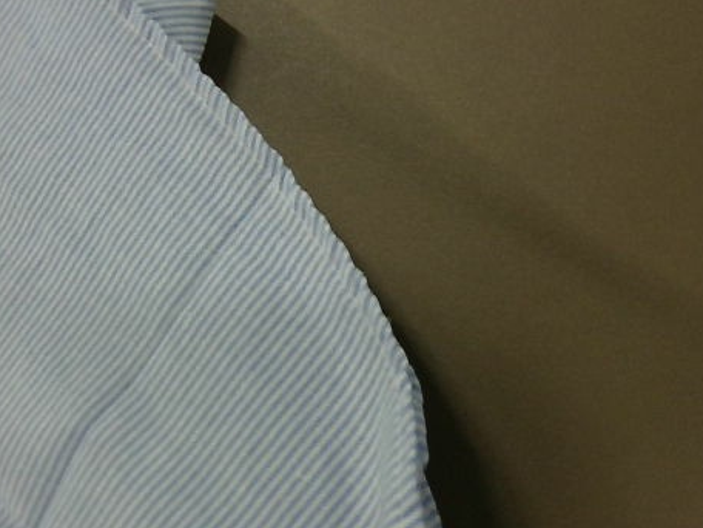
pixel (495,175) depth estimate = 19.5 cm.
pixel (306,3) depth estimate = 21.0 cm.
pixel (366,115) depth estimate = 20.4 cm.
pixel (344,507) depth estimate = 16.8 cm.
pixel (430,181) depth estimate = 19.9 cm.
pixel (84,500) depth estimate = 18.3 cm.
